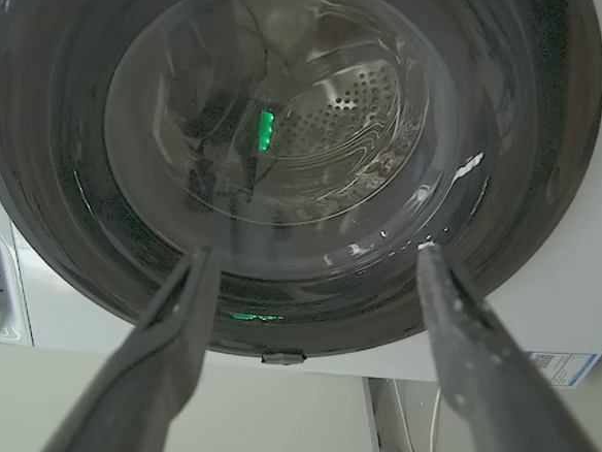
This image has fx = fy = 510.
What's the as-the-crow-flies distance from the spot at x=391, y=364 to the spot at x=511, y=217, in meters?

0.256 meters.

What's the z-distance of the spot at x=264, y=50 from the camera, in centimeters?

42.3 centimeters.

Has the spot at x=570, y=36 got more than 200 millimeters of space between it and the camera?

Yep.

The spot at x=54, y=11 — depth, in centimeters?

33.5 centimeters.

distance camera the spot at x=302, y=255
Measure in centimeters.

54.6 centimeters.

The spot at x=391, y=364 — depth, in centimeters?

62.0 centimeters.

